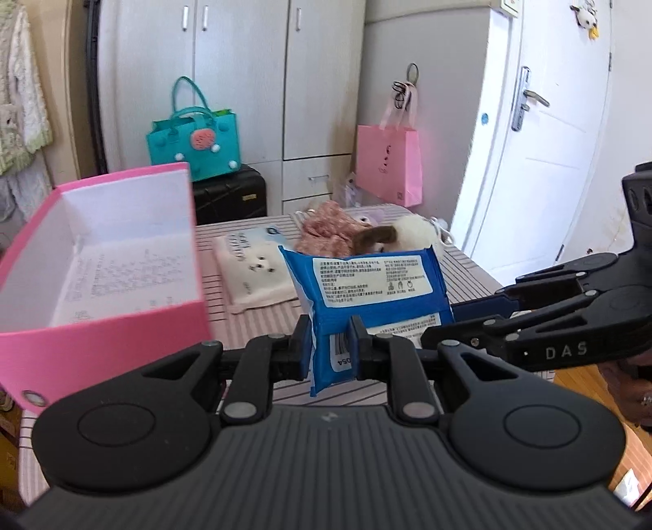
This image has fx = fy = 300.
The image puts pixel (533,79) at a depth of 0.70 m.
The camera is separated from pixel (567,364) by 0.10 m.
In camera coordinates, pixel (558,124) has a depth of 0.83 m.
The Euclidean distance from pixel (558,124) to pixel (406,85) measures 0.61 m.
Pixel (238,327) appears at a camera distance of 0.29 m.
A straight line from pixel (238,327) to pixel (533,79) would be 1.06 m long.
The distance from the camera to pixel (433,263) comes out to 0.22 m.
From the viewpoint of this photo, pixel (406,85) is 0.91 m away.
